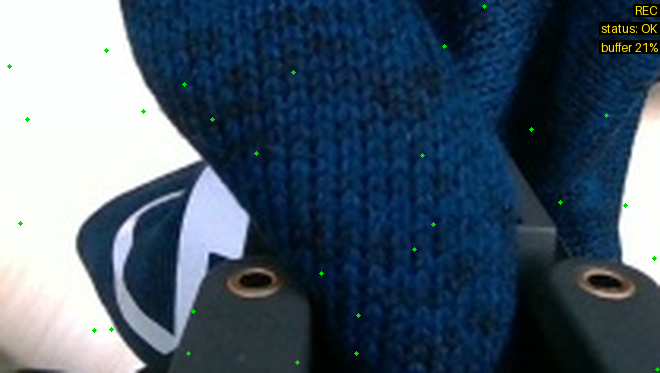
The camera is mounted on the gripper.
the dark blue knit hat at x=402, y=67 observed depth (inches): 2.9
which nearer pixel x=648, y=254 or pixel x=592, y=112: pixel x=592, y=112
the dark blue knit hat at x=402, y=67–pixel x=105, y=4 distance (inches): 18.3
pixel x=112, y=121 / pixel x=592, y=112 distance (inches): 16.1
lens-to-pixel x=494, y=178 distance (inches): 3.0
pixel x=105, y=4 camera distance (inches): 19.3
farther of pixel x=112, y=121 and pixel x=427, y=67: pixel x=112, y=121
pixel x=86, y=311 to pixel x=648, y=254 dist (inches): 13.7
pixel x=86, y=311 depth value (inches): 16.7
